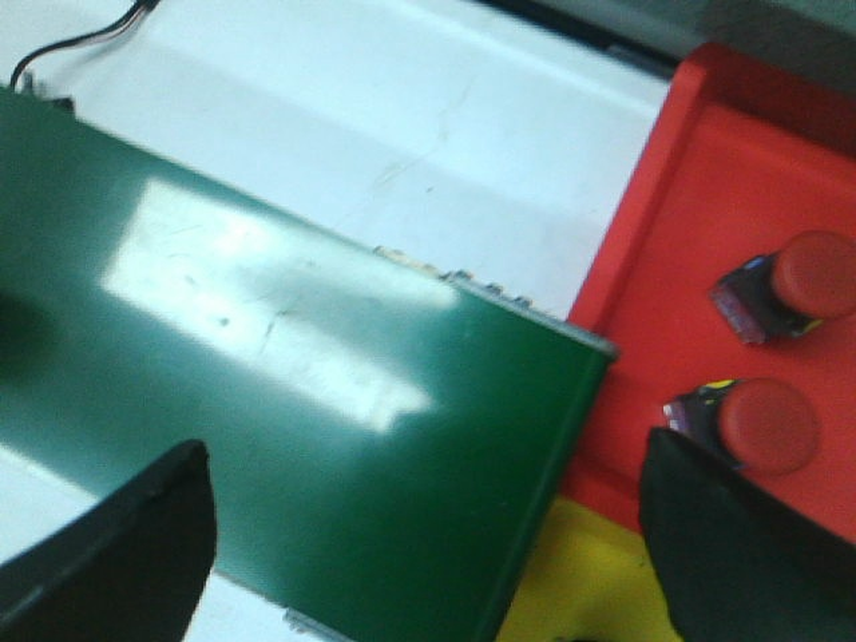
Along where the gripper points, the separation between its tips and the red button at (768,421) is 0.132 m.
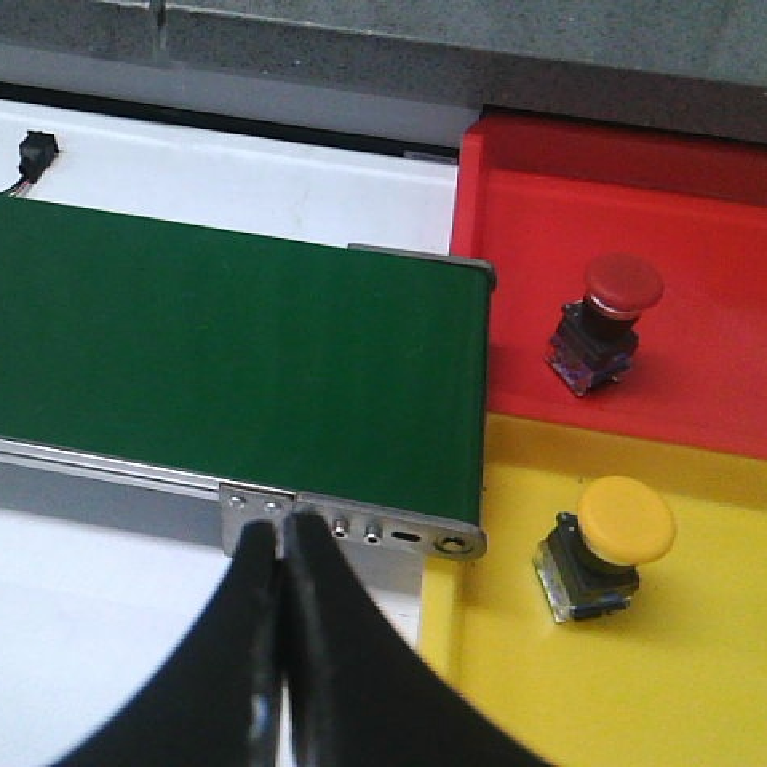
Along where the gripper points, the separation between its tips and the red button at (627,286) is 0.284 m.
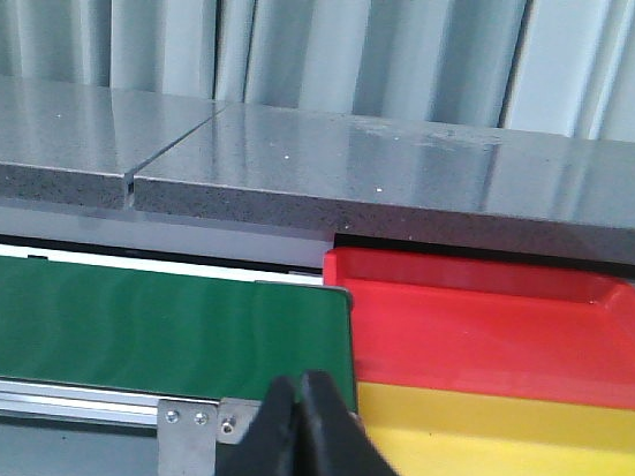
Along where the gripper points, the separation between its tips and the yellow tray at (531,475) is 0.204 m.
